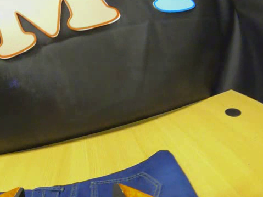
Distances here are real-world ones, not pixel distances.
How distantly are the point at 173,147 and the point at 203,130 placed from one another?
0.113 m

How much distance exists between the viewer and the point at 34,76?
42.1 centimetres

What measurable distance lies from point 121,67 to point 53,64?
190mm

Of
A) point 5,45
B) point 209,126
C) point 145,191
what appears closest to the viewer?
point 145,191

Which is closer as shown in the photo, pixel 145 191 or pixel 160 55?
pixel 145 191

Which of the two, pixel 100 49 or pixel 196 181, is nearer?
pixel 196 181

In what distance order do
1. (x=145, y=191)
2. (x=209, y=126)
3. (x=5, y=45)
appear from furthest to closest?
(x=209, y=126), (x=5, y=45), (x=145, y=191)

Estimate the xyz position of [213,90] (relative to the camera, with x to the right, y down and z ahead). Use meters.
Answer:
(0.339, -0.044, 0.648)

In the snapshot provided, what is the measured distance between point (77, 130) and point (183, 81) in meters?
0.400

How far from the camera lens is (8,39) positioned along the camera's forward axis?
363 mm

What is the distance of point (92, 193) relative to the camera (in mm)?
272

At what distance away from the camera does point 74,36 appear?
0.431 m

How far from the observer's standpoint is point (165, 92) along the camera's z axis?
0.575m

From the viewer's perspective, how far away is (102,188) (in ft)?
0.927

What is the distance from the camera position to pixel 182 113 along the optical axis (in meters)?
0.575

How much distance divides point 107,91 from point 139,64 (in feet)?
0.440

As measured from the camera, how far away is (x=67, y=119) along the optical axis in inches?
19.55

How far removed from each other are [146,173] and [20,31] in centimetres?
49.2

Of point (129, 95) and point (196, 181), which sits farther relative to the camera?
point (129, 95)

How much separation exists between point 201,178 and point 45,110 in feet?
1.495

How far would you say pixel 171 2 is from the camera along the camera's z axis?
1.626 ft

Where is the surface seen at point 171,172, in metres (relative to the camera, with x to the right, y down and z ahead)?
(0.082, 0.140, 0.281)

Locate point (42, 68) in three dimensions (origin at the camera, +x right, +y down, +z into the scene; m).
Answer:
(-0.234, -0.099, 0.422)
